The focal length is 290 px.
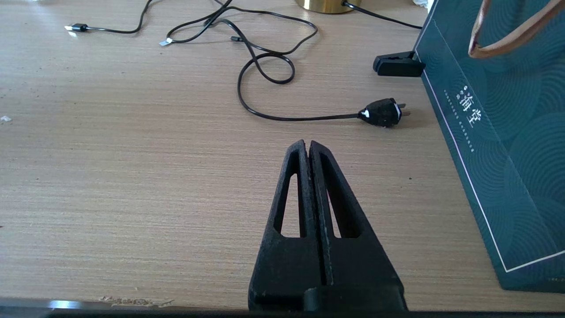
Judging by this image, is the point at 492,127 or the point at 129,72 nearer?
the point at 492,127

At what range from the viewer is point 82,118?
1.114 feet

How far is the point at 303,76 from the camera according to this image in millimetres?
403

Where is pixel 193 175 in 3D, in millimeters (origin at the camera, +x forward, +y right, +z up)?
(300, -95, -16)

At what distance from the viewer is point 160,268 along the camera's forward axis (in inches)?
9.59

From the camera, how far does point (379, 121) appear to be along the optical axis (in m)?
0.346

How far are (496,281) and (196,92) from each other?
38.4 cm

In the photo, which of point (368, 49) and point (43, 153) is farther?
point (368, 49)

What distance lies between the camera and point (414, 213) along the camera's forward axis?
0.938 ft

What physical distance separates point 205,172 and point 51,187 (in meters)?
0.154

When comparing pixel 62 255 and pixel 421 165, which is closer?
pixel 62 255

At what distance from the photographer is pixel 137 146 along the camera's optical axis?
31.9cm

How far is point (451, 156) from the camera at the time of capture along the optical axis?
0.331 metres

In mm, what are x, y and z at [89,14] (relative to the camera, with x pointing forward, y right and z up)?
(476, -330, 248)

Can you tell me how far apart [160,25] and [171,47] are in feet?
0.216

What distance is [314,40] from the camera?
1.498 ft

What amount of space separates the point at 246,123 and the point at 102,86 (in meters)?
0.204

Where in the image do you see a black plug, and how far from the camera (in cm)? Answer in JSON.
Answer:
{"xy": [383, 112], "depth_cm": 34.5}
